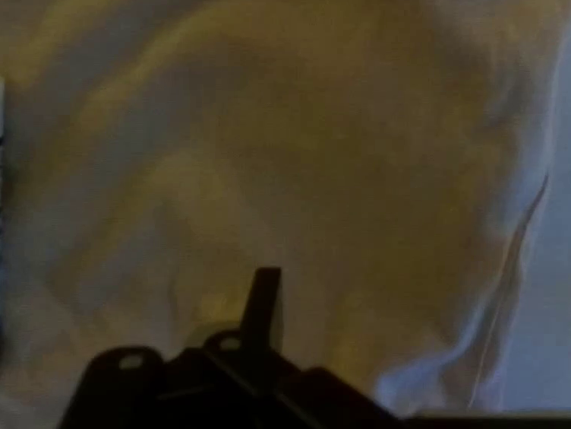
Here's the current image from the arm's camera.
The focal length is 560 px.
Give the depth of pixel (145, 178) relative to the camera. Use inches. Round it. 7
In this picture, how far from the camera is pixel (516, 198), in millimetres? 151
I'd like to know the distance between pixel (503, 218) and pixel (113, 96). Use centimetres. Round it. 13
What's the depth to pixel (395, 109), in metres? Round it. 0.15
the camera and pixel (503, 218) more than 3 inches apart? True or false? True.
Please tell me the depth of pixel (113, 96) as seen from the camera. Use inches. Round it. 7
